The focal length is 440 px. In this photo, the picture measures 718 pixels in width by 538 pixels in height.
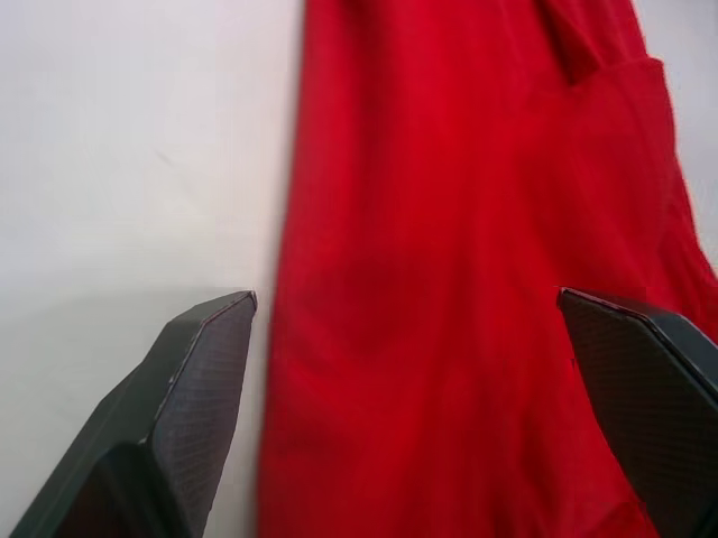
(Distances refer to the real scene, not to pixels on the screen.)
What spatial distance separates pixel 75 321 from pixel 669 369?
109mm

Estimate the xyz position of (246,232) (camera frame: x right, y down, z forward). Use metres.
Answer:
(-0.031, -0.010, 0.119)

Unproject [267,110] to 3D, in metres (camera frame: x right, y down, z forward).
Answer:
(-0.025, -0.043, 0.120)

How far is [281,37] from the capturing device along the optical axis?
0.125m

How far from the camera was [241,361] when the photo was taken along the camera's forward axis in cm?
9.4

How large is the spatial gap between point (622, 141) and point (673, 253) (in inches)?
2.70

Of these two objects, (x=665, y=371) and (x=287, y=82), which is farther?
(x=287, y=82)

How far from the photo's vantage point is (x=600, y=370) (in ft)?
0.274

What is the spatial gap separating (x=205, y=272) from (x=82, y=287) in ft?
0.084

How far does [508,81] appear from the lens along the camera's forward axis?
0.184 metres

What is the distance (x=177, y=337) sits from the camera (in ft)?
0.225

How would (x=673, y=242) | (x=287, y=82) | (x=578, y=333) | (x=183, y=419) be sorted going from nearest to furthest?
(x=183, y=419)
(x=578, y=333)
(x=287, y=82)
(x=673, y=242)

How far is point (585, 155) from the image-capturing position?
163 millimetres

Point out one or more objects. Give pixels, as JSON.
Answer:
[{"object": "cloth", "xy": [448, 280]}]

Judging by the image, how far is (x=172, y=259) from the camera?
0.337 ft

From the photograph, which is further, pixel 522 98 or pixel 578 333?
pixel 522 98

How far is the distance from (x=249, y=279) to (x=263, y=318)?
11 mm

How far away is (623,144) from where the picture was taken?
0.165m
